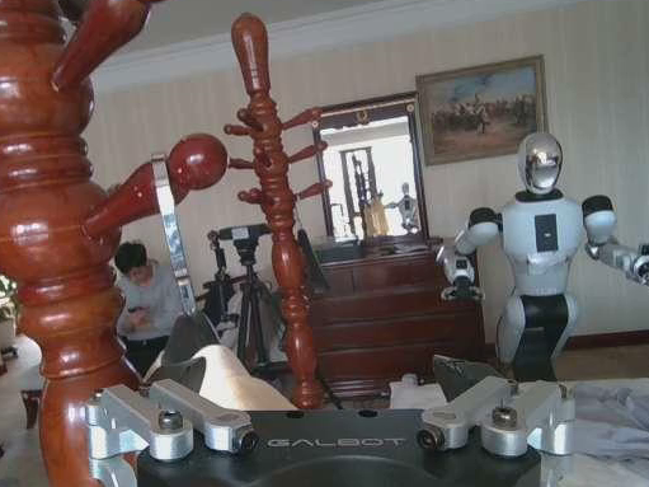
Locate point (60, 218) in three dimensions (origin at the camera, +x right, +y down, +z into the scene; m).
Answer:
(-0.166, -0.016, 0.304)

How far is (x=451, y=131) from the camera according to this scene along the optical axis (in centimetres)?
343.0

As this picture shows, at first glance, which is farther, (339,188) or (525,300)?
(339,188)

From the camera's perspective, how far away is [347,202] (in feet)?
11.474

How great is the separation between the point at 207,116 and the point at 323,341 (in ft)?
5.831

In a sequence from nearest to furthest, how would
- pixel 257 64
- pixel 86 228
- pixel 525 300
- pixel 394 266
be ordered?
pixel 86 228, pixel 257 64, pixel 525 300, pixel 394 266

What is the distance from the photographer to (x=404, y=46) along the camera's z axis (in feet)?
11.154

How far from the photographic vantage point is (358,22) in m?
3.404

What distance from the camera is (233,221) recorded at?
3.605 metres

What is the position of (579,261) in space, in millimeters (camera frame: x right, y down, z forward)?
(1727, 122, 3482)

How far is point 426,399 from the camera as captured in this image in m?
1.641

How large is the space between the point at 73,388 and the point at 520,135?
11.496 ft

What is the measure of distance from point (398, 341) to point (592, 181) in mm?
1675

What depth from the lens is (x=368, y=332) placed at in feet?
10.516

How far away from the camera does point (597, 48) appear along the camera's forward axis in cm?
329.7

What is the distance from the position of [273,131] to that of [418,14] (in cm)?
259.1

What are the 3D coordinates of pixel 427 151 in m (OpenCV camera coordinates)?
(0.695, -0.621, 3.457)

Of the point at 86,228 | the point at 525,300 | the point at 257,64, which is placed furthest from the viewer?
the point at 525,300

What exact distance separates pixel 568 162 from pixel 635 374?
1383 millimetres

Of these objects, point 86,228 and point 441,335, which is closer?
point 86,228

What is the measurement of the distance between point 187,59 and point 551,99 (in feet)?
8.169

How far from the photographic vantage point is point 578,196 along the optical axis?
342.9cm
